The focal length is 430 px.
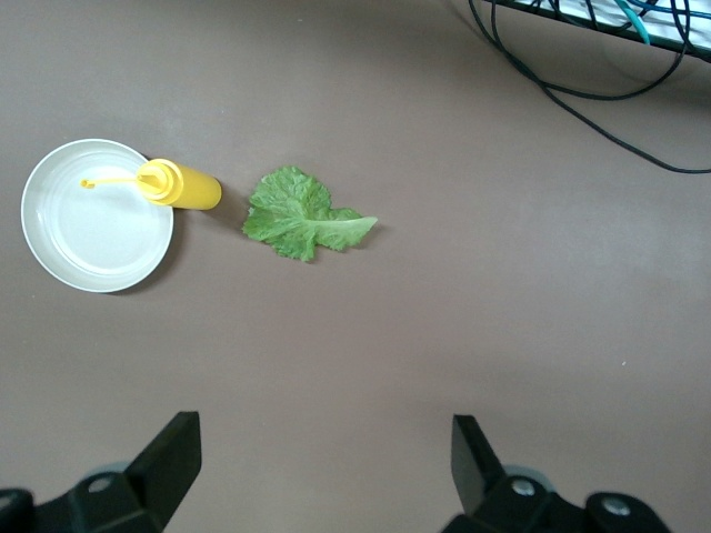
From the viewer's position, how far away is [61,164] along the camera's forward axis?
0.559 meters

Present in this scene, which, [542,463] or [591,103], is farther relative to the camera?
[542,463]

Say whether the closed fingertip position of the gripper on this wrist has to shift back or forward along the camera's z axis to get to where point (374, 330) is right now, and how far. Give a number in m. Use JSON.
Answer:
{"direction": "forward", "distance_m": 0.430}

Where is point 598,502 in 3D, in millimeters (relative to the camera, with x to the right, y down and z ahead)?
(55, 54, 98)

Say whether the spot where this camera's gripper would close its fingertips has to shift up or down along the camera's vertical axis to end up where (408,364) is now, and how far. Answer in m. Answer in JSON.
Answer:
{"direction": "down", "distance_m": 0.074}

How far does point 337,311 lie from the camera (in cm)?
59.3

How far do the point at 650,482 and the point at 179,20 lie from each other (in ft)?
2.991

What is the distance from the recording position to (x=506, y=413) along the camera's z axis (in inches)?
23.76

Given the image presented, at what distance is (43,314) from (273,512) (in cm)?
42.8

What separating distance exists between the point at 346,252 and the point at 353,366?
159mm

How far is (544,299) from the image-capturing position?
590 millimetres

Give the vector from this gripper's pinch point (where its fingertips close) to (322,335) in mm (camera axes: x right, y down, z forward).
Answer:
(-38, 34, 431)

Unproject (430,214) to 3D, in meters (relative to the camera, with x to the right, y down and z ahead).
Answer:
(0.097, -0.072, 0.581)

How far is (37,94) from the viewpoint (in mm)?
568

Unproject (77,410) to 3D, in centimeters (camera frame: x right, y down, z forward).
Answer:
(-39.8, 20.1, 60.3)

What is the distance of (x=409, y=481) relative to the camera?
0.612 metres

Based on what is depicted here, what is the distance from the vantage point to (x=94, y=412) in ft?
1.980

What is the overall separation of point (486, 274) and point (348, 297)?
19.1cm

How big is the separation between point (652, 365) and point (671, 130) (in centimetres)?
32.4

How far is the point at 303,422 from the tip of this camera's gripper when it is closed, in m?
0.474

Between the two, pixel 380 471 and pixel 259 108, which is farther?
pixel 380 471

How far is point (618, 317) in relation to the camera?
1.943ft

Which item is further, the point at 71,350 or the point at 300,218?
the point at 71,350

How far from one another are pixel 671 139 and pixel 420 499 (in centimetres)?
60.7

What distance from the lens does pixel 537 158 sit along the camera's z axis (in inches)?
22.62
